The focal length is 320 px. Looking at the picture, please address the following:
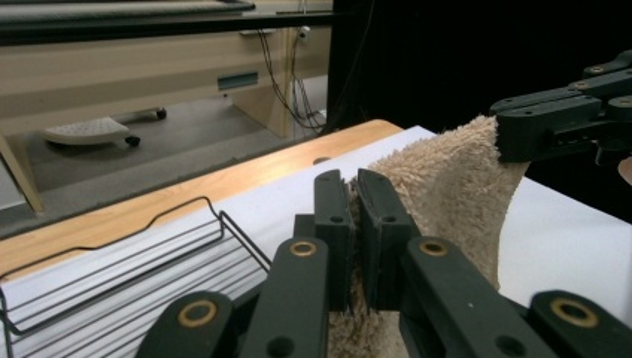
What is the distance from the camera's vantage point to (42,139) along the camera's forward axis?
1.658m

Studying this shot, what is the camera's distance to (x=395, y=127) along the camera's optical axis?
732mm

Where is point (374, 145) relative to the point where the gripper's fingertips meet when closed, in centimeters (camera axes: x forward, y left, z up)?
(50.8, -10.2, 7.2)

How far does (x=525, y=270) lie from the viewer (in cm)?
39.0

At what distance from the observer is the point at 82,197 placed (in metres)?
1.331

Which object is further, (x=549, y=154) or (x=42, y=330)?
(x=42, y=330)

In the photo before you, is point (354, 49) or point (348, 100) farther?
point (348, 100)

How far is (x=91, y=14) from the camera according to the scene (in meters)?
0.972

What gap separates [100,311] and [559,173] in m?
1.459

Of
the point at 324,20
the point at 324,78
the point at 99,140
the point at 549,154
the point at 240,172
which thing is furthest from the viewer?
the point at 324,78

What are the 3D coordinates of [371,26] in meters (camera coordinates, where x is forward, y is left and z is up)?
(1.431, -0.246, 0.680)

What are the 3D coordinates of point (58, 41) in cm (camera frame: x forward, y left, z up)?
(79.1, 63.5, 34.1)

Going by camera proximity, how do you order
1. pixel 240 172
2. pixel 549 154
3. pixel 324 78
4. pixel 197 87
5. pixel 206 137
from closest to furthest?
pixel 549 154, pixel 240 172, pixel 197 87, pixel 206 137, pixel 324 78

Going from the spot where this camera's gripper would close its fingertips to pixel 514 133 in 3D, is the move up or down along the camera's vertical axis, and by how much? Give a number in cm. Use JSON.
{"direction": "up", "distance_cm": 2.8}

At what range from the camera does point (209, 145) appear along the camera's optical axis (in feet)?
5.772

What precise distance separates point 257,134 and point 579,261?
168.0cm

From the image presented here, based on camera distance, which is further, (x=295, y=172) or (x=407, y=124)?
(x=407, y=124)

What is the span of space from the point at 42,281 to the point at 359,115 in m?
1.532

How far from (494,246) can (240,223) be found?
1.032 ft

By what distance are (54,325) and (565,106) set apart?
41.2 cm

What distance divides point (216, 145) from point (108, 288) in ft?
4.948

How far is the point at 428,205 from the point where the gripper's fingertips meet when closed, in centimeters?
4.6

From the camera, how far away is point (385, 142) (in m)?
0.637

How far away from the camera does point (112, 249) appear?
0.368 meters

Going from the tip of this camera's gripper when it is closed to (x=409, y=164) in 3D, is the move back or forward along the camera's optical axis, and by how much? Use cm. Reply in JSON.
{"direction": "forward", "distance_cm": 2.2}

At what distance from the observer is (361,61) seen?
150.4 cm

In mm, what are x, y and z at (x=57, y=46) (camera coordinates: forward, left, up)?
(1058, 854, 436)
